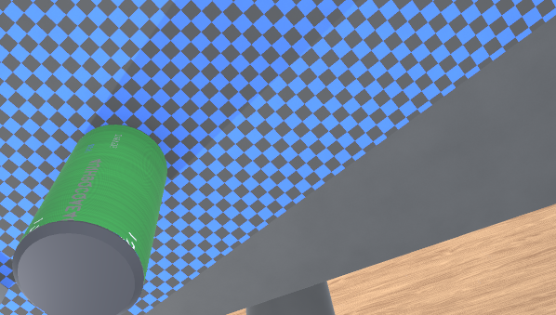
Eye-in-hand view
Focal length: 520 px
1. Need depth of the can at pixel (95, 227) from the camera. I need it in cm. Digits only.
24
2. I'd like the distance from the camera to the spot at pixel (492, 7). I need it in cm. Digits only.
33
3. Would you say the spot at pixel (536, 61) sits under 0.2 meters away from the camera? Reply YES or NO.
NO
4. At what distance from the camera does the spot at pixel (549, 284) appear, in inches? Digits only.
56
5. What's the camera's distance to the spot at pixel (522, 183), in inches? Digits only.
16
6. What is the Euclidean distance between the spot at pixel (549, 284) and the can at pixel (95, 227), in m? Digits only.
1.45
